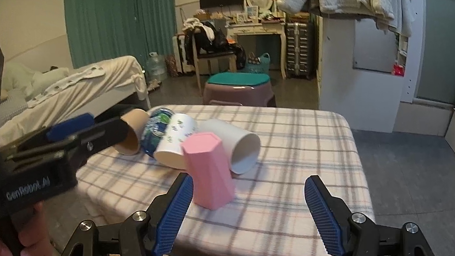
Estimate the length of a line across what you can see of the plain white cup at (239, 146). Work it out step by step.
True size ≈ 10.2 cm
Edges: (217, 119), (254, 165)
Apparent size = √((254 - 217)² + (165 - 119)²) = 59 px
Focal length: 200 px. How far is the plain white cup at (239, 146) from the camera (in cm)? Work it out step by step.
Depth = focal length · true size / apparent size = 200 · 10.2 / 59 = 34.6 cm
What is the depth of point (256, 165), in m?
0.341
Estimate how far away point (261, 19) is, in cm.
222.3
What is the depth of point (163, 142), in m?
0.302
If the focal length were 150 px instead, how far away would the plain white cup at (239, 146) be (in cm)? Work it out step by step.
Depth = focal length · true size / apparent size = 150 · 10.2 / 59 = 25.9 cm
